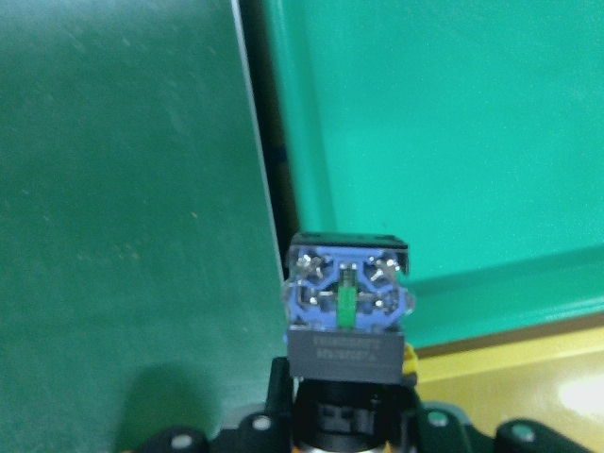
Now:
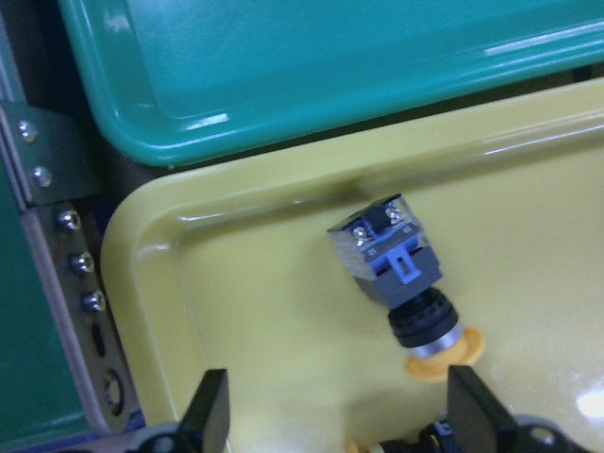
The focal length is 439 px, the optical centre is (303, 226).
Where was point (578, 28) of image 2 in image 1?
out of view
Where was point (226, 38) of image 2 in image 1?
hidden
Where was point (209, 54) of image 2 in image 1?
hidden
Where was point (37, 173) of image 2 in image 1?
hidden
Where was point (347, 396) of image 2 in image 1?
out of view
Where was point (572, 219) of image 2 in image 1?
out of view
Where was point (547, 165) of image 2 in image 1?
out of view
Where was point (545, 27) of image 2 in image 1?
out of view
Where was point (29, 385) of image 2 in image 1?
out of view
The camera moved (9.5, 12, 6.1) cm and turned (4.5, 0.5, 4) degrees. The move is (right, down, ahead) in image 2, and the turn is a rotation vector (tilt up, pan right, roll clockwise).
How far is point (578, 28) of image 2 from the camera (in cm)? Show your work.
In image 1: out of view, so can't triangulate
Depth by eye ≈ 20.3 cm
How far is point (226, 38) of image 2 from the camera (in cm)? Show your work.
In image 1: hidden, so can't triangulate
Depth by eye ≈ 19.9 cm
